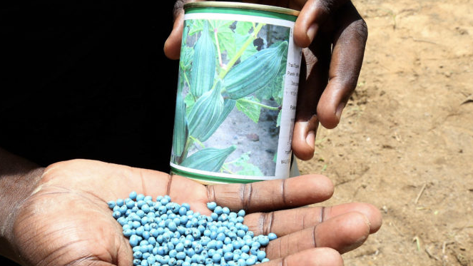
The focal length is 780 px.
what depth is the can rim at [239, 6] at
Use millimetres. The depth is 439 millimetres.
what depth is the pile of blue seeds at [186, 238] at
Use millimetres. The depth is 455 millimetres.
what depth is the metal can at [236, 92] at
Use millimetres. The depth is 446 millimetres.
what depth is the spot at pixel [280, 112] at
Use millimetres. The depth is 452 millimetres.
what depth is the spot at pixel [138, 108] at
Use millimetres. The depth is 485 millimetres.
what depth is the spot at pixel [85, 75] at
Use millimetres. The depth is 453 millimetres.
